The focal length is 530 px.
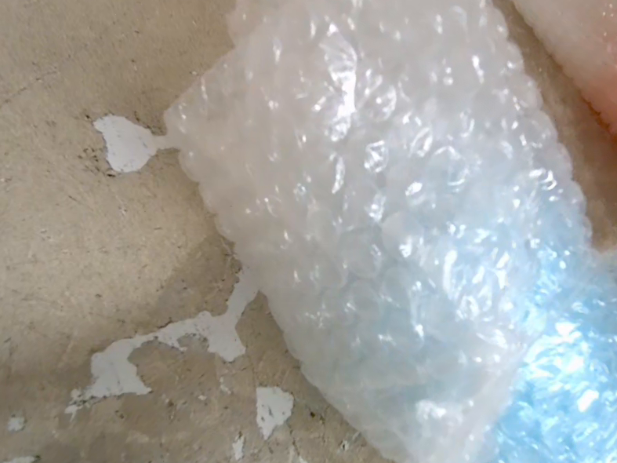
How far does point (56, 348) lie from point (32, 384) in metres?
0.010

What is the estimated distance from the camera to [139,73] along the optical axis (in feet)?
0.672

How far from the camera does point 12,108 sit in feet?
0.596

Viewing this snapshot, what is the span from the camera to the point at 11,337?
0.157 metres

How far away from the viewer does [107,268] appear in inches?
6.83

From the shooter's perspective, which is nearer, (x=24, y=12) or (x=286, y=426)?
(x=286, y=426)

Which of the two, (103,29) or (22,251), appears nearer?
(22,251)

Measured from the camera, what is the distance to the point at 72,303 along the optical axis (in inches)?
6.55

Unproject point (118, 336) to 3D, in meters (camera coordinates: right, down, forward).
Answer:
(-0.056, 0.030, 0.167)

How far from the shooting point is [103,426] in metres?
0.157

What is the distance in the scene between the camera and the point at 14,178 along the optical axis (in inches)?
6.84

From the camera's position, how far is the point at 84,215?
0.581 ft

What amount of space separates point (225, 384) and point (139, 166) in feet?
0.247

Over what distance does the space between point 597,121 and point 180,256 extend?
0.909ft

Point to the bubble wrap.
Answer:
[361, 110]

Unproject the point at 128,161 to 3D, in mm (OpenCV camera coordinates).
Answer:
(-59, -22, 190)

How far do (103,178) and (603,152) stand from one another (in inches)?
11.18
